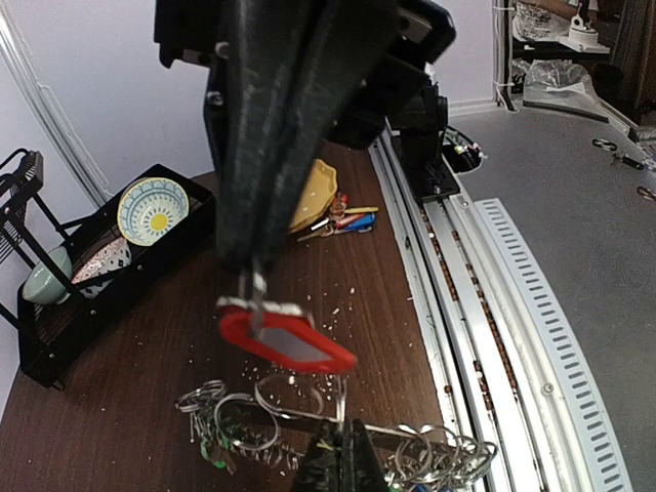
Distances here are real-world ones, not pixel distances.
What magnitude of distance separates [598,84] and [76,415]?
3579 mm

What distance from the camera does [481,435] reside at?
0.264 meters

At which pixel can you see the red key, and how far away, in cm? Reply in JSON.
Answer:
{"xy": [287, 342], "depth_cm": 8.3}

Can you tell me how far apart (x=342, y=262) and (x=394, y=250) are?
0.220ft

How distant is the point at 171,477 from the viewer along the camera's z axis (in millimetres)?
283

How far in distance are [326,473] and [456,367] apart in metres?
0.286

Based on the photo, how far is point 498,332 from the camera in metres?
0.327

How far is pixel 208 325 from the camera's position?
41.3cm

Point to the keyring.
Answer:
(409, 448)

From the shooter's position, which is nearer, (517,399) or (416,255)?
(517,399)

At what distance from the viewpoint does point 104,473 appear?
0.948ft

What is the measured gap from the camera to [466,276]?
38.5 centimetres

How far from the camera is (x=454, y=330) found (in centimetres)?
34.2

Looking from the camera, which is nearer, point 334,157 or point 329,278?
point 329,278

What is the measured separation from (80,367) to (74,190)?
0.517m

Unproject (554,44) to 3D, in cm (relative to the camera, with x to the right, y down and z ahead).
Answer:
(78.3, -76.7, 92.0)

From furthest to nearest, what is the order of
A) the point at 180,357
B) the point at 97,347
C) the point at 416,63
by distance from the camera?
the point at 97,347 → the point at 180,357 → the point at 416,63

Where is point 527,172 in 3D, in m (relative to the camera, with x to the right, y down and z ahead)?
(0.301, -0.133, 0.482)

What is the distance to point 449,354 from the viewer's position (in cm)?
32.9
